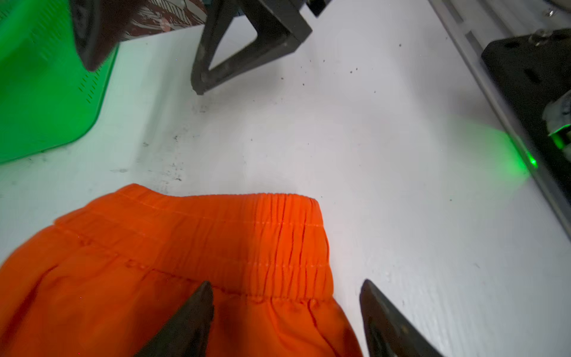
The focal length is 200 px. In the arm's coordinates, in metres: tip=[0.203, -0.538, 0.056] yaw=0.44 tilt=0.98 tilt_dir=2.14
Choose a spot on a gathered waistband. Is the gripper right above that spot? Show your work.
Gathered waistband: at (250, 243)
Where the gripper would land: (291, 290)
Error right in the picture: about -0.026 m
Error up in the picture: about 0.025 m
Picture right, in the arm's axes = (cos(yaw), sin(yaw)) = (cos(0.44), sin(0.44)) = (0.905, 0.426)
Picture up, in the arm's axes = (-sin(yaw), cos(yaw)) = (-0.426, 0.905)
Move = error right * picture right + error up * picture up = -0.026 * (0.905, 0.426) + 0.025 * (-0.426, 0.905) = (-0.034, 0.012) m
Goal = tip + move = (0.203, -0.538) + (-0.034, 0.012) = (0.169, -0.526) m
Distance to move = sqrt((-0.034)^2 + 0.012^2) = 0.036 m
Lined up (within 0.02 m)? 0.036 >= 0.02, so no
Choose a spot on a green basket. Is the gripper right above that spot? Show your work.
Green basket: at (50, 93)
Where the gripper would land: (291, 290)
Error right in the picture: about -0.218 m
Error up in the picture: about 0.152 m
Picture right, in the arm's axes = (cos(yaw), sin(yaw)) = (cos(0.44), sin(0.44)) = (0.905, 0.426)
Picture up, in the arm's axes = (-sin(yaw), cos(yaw)) = (-0.426, 0.905)
Move = error right * picture right + error up * picture up = -0.218 * (0.905, 0.426) + 0.152 * (-0.426, 0.905) = (-0.262, 0.045) m
Goal = tip + move = (0.203, -0.538) + (-0.262, 0.045) = (-0.059, -0.493) m
Distance to move = sqrt((-0.262)^2 + 0.045^2) = 0.266 m
Lined up (within 0.02 m)? 0.266 >= 0.02, so no
